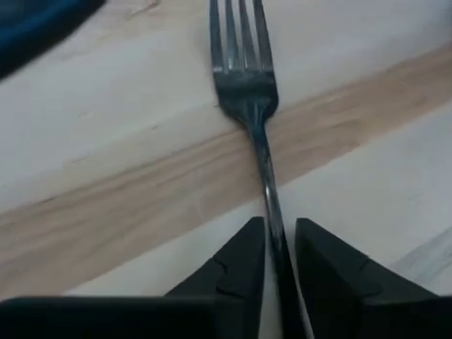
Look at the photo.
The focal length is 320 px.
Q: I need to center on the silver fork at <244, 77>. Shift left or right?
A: left
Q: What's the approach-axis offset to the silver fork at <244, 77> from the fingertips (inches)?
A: 1.1 in
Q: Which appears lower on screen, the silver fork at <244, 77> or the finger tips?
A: the finger tips
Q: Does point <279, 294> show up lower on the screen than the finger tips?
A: yes
